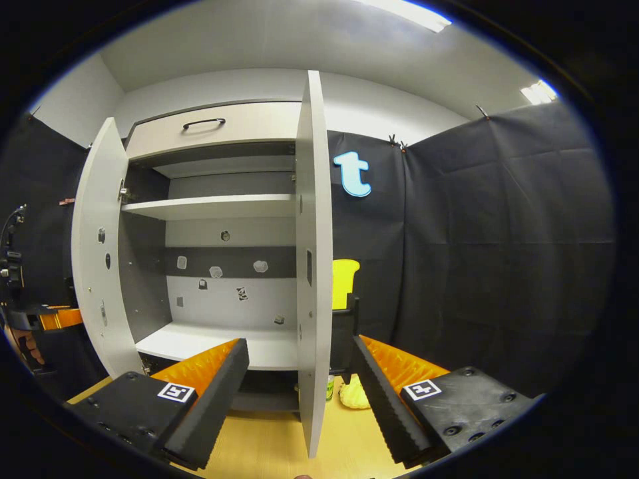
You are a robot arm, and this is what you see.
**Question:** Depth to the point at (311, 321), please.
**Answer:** About 209 mm from the camera.

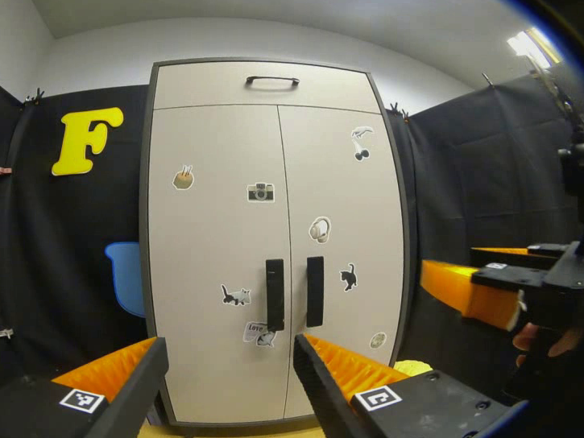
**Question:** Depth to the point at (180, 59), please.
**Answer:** About 470 mm from the camera.

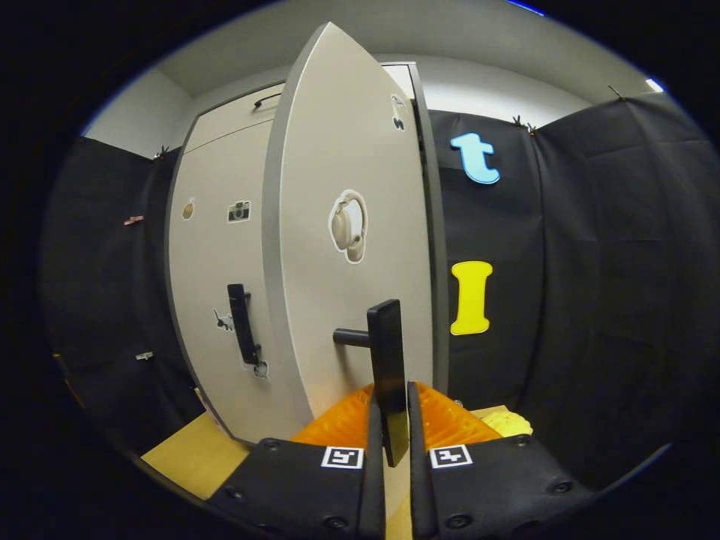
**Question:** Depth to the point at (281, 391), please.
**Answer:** About 350 mm from the camera.

